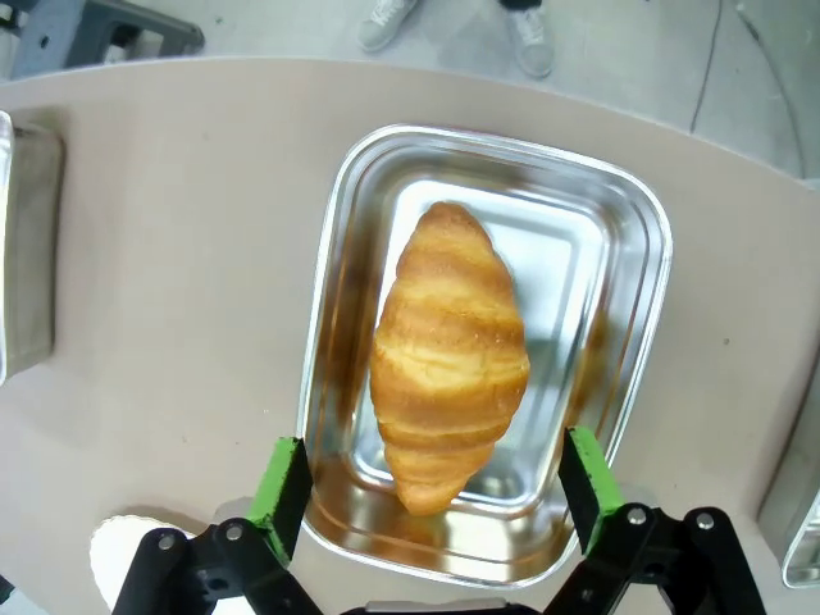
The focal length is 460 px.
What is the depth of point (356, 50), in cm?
103.1
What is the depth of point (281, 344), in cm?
23.8
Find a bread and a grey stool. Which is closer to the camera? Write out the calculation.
Bread: at (449, 359), depth ≈ 17.8 cm
Grey stool: at (67, 32), depth ≈ 66.9 cm
Compare the depths: 17.8 < 66.9
Closer: bread
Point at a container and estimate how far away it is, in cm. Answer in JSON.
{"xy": [579, 231], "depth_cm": 20.1}
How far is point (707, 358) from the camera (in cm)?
20.7
